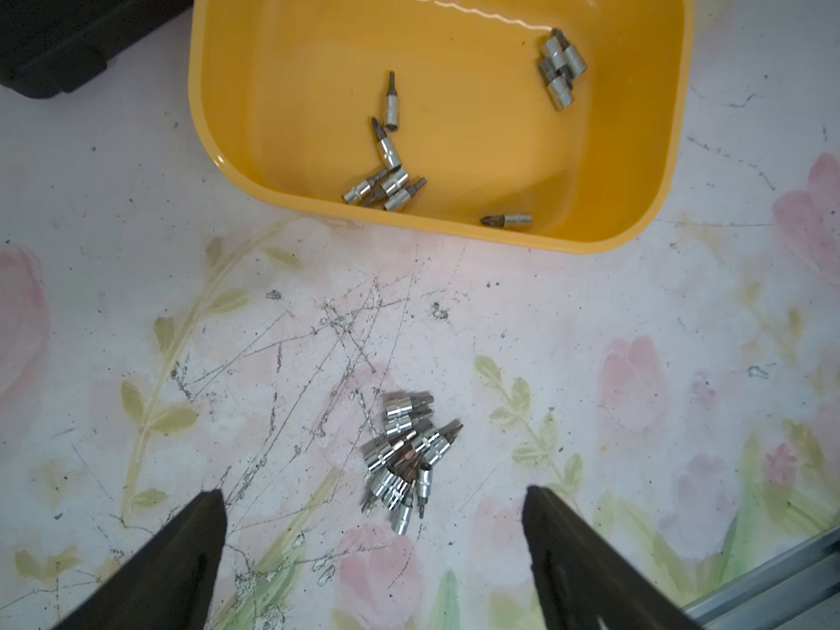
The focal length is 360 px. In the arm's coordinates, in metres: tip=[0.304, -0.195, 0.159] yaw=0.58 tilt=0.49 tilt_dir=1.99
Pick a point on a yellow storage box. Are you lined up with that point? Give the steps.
Yellow storage box: pixel (653, 181)
Where the gripper would land: (355, 393)
Offset right in the picture ≈ 0.155 m
Offset up in the picture ≈ 0.115 m
Picture right, in the arm's axes = (cos(yaw), sin(yaw)) = (cos(0.58), sin(0.58)) = (0.836, 0.548)
Picture up, in the arm's axes = (-sin(yaw), cos(yaw)) = (-0.548, 0.836)
Move = offset right * picture right + offset up * picture up = 0.155 * (0.836, 0.548) + 0.115 * (-0.548, 0.836) = (0.067, 0.181) m
New position = tip + move = (0.304, -0.195) + (0.067, 0.181) = (0.371, -0.014) m
Length of the move = sqrt(0.067^2 + 0.181^2) = 0.193 m
Lined up (within 0.02 m)? 0.193 >= 0.02, so no
